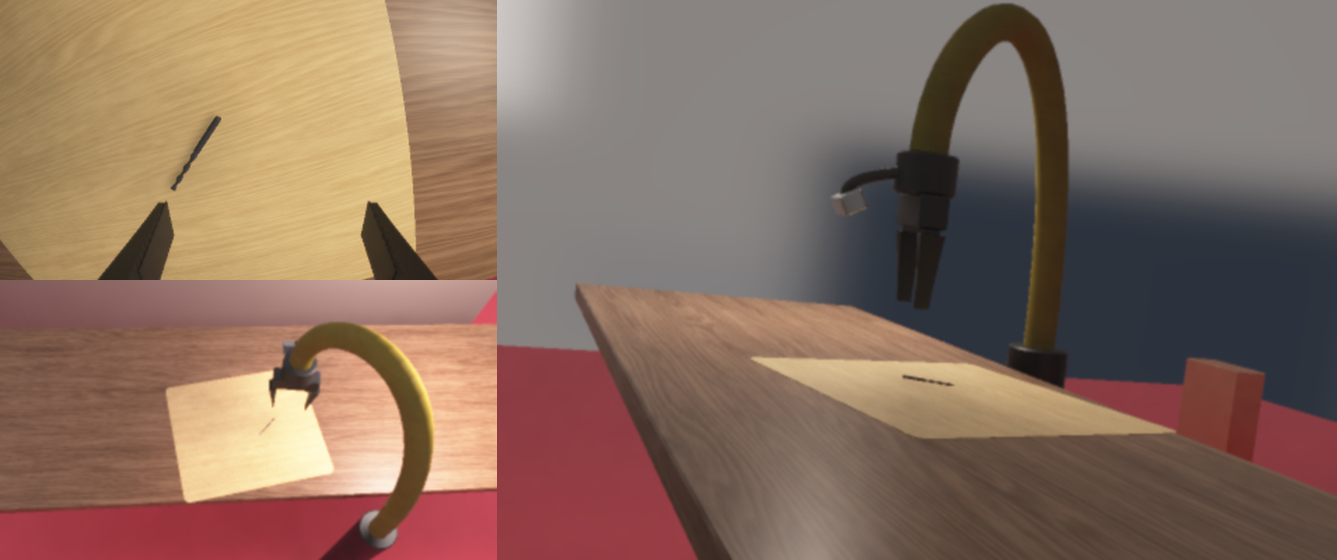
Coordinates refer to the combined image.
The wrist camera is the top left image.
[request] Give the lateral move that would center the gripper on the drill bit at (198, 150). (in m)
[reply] Left: 0.042 meters
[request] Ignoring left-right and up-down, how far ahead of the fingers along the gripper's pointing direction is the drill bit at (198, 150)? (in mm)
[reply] Around 79 millimeters
